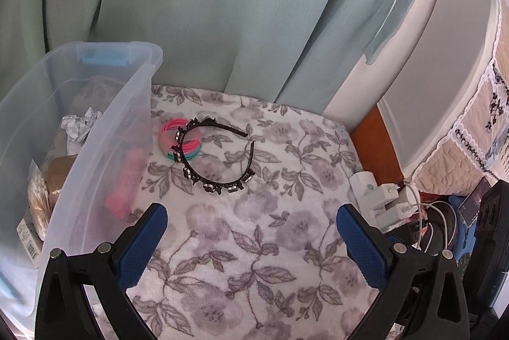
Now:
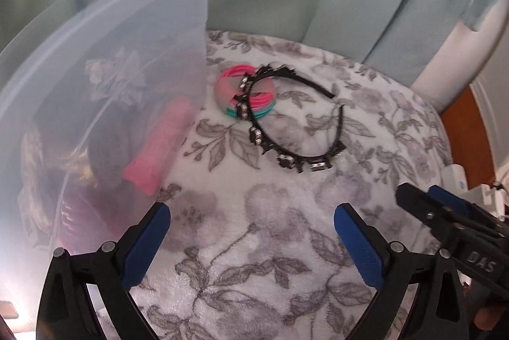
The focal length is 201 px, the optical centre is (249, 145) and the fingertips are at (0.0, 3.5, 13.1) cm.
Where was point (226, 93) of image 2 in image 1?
[166, 143]
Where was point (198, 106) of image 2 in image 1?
[148, 153]
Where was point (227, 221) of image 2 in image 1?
[176, 230]
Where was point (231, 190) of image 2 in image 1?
[176, 209]
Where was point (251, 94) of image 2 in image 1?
[183, 143]
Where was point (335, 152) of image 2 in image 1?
[246, 177]
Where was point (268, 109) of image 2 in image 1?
[196, 152]
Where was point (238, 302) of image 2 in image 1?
[192, 285]
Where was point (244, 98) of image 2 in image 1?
[178, 147]
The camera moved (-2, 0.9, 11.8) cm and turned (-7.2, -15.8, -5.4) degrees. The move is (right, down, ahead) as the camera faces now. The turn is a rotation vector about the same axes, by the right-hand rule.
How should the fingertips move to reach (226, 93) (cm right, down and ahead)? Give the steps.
Same point in image 1: (166, 143)
Lens distortion: small
Without the rotation = (166, 143) rotated by (7.2, 15.8, 5.4) degrees = (227, 114)
Shift in y = 114 - 93 = 21 px
Pixels from centre = 114 - 145 = -31 px
Depth = (focal length · move down - pixels from centre · move ahead) / shift = (201 · 0.9 - (-31) · 11.8) / 21 = (180.9 - (-365.8)) / 21 = 546.7 / 21 = 26.0 cm
Right of the camera = (x - centre x) · depth / focal length = (226 - 249) · 26.0 / 201 = -3.0 cm
Down from the camera = (y - centre y) · depth / focal length = (93 - 145) · 26.0 / 201 = -6.7 cm
Offset = (right, down, depth) - fingertips = (-3.0, -6.7, 26.0) - (0.0, 3.5, 13.1) = (-3.0, -10.2, 12.9) cm
Is that point where the fingertips would close? no
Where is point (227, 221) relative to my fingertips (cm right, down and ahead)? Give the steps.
Same point in image 1: (176, 230)
Lens distortion: too large to triangulate
Depth by eye ≈ 20.3 cm
Right of the camera ≈ -2.3 cm
Down from the camera ≈ 8.2 cm
Offset = (right, down, depth) - fingertips = (-2.3, 8.2, 20.3) - (0.0, 3.5, 13.1) = (-2.3, 4.7, 7.2) cm
Is that point where the fingertips would close? no
